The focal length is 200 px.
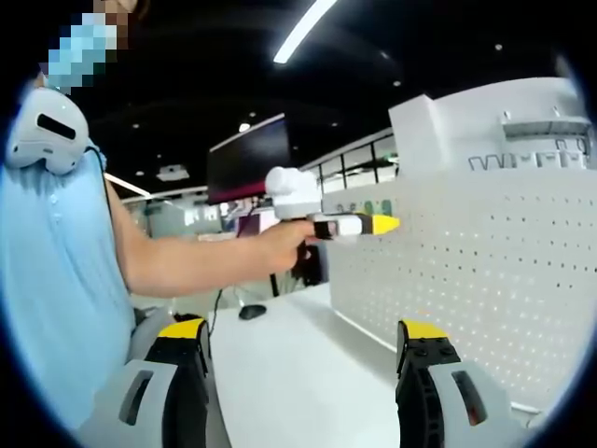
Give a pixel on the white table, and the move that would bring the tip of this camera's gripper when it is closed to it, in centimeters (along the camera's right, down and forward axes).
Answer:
(298, 373), offset (-2.0, 24.6, 20.6)

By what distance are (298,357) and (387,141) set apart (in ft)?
13.54

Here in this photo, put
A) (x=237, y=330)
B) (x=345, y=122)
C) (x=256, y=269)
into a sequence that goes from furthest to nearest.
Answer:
(x=345, y=122) > (x=237, y=330) > (x=256, y=269)

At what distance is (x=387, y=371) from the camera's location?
29.6 centimetres

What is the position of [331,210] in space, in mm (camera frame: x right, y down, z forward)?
(77, -52, 526)

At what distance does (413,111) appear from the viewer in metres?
2.07

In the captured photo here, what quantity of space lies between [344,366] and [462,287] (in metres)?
0.28

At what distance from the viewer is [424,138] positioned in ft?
6.74

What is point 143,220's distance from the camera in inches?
156.44

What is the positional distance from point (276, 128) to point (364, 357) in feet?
2.85

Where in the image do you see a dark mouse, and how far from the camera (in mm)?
(252,313), 595 mm

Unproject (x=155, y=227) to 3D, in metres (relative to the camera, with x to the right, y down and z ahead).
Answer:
(-3.895, -0.069, 4.149)

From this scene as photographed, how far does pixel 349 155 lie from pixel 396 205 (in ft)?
15.22

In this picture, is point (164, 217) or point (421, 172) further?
point (164, 217)

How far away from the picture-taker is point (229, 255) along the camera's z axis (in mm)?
242

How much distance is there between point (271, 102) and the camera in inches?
88.69

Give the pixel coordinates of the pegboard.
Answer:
[484, 261]

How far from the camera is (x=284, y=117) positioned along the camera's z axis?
0.75 meters

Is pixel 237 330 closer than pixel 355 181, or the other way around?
pixel 237 330

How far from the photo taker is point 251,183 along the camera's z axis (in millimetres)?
867
